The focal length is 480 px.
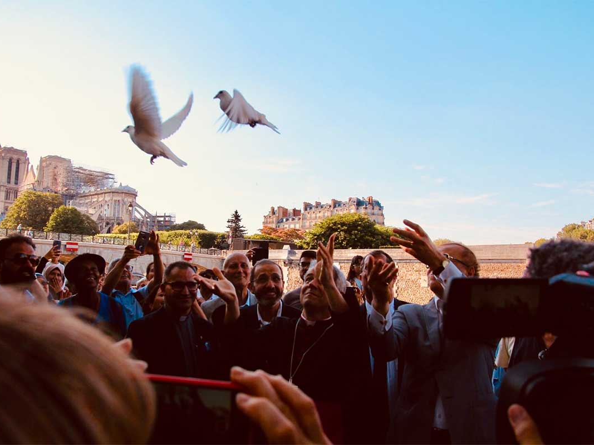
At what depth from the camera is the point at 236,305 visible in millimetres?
3074

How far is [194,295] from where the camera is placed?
3367mm

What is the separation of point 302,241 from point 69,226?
31866 millimetres

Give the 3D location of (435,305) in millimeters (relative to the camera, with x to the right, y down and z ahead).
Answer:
(876, 527, 3045)

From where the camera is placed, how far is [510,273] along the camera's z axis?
2644 cm

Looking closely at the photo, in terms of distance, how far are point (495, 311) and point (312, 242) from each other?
47151mm

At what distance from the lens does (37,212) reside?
64861mm

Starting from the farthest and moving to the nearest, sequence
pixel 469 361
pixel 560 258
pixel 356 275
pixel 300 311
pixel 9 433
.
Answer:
pixel 356 275
pixel 300 311
pixel 469 361
pixel 560 258
pixel 9 433

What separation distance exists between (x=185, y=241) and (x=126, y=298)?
61.1 metres

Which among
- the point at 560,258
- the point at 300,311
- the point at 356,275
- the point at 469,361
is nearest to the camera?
the point at 560,258

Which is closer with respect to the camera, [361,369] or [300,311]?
[361,369]

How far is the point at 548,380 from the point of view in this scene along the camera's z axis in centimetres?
94

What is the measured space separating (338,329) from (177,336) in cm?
108

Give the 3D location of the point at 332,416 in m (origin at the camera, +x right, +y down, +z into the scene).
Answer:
(0.08, 0.43, 1.06)

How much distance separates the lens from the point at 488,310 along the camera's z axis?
1.17 meters

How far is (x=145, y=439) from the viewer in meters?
0.63

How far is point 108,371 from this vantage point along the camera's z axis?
2.01ft

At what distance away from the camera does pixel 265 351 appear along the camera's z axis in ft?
9.96

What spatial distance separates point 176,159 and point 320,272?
1347mm

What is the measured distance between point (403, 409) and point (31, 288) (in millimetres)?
2791

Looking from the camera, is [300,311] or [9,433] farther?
[300,311]

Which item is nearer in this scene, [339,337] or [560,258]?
[560,258]

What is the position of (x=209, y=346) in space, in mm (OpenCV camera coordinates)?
(-602, 853, 3296)
